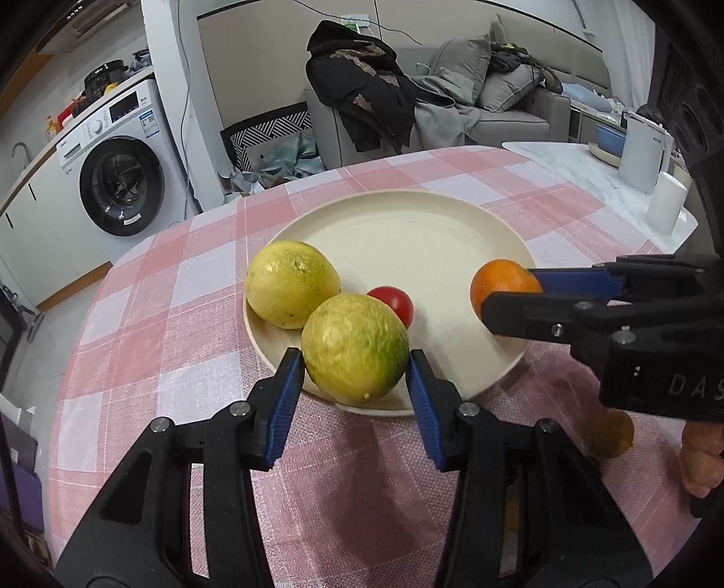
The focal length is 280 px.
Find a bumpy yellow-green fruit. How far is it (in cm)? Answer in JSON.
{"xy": [290, 278], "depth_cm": 14.6}
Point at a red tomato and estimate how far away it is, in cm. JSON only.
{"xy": [396, 299], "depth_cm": 14.9}
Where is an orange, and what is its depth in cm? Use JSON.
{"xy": [498, 274], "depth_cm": 11.7}
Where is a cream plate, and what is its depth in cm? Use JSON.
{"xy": [423, 244], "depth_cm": 22.0}
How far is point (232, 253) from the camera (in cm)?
26.3
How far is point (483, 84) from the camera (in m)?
1.130
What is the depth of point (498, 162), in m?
0.351
